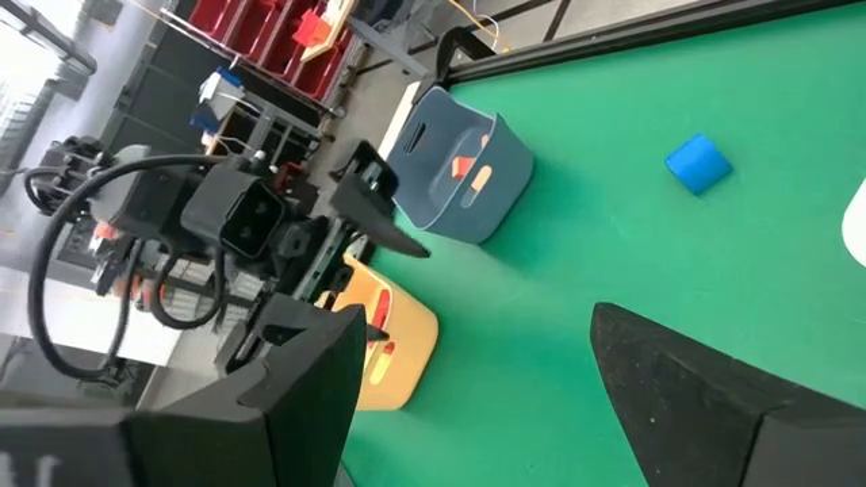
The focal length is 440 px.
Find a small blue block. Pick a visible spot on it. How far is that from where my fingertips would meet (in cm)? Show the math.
Where the fingertips would meet: at (476, 318), depth ≈ 10.9 cm
Small blue block: at (698, 164), depth ≈ 30.3 cm
Ahead = object depth − fingertip depth = 30.3 − 10.9 = 19.4 cm
Right of the fingertips ≈ 17.5 cm
Down from the fingertips ≈ -7.4 cm
Straight-line distance = √(ahead² + right² + down²) = √(19.4² + 17.5² + (-7.4)²) = 27.2 cm
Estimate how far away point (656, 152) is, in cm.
35.6
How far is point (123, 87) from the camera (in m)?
3.516
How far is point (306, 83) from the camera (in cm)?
370.2
